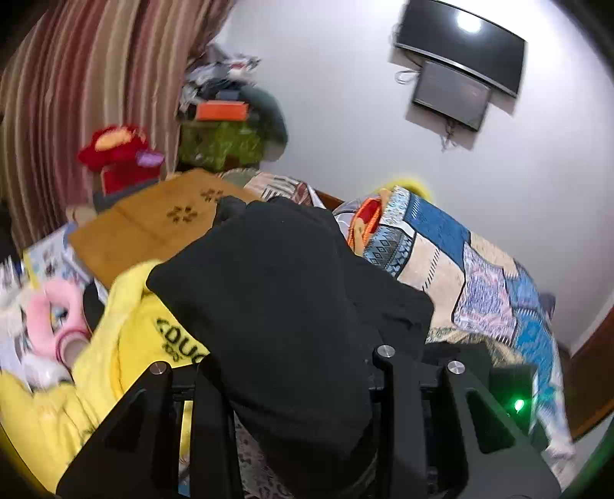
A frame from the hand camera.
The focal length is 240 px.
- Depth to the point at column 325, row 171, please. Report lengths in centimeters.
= 140.1
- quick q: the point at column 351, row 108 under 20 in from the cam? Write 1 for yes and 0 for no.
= 0
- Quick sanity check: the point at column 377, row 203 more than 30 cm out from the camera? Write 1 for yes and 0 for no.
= 1
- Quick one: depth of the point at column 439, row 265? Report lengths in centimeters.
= 43.0
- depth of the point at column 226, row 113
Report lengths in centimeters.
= 102.0
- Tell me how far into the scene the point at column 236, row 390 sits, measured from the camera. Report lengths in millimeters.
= 62
